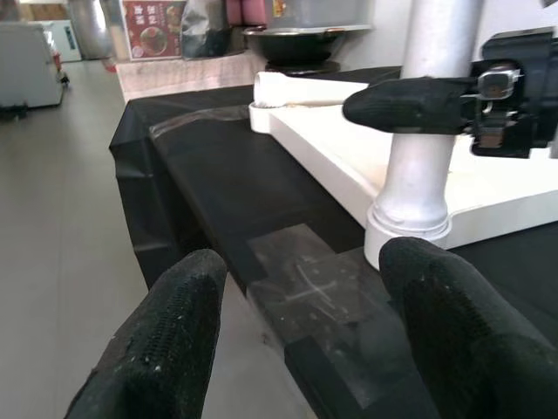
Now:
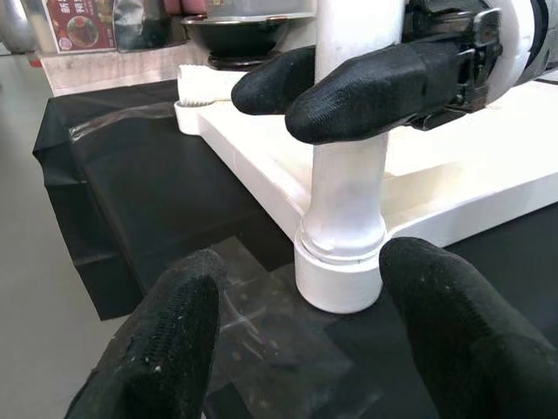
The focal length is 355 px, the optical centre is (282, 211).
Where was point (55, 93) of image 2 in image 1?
[125, 96]
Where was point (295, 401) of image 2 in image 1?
[364, 354]
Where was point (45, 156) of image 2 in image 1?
[119, 151]
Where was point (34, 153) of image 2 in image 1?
[110, 148]
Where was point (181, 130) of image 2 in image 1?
[253, 129]
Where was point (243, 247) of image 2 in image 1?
[313, 232]
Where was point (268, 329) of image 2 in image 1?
[338, 298]
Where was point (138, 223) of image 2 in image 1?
[219, 207]
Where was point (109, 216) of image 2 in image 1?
[193, 199]
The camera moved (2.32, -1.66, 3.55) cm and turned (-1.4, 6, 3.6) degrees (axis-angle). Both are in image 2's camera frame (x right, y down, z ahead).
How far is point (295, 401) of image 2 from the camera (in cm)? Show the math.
Match in image 1: (364, 354)
Lens distortion: small
Without the rotation = (364, 354) rotated by (1.4, -6, -3.6) degrees = (333, 337)
Parallax in y = 337 - 401 = -64 px
Pixels from centre = 337 - 211 = 126 px
Depth = (focal length * move down - pixels from centre * move ahead) / parallax = (355 * (-1.66) - 126 * 3.55) / (-64) = (-589.3 - 447.3) / (-64) = -1036.6 / (-64) = 16.2 cm
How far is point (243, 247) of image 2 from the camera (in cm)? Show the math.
Match in image 1: (313, 232)
Lens distortion: small
Without the rotation = (313, 232) rotated by (1.4, -6, -3.6) degrees = (277, 222)
Parallax in x = 277 - 243 = 34 px
Pixels from centre = 277 - 282 = -5 px
Depth = (focal length * move right - pixels from centre * move ahead) / parallax = (355 * 2.32 - (-5) * 3.55) / 34 = (823.6 - (-17.75)) / 34 = 841.35 / 34 = 24.7 cm
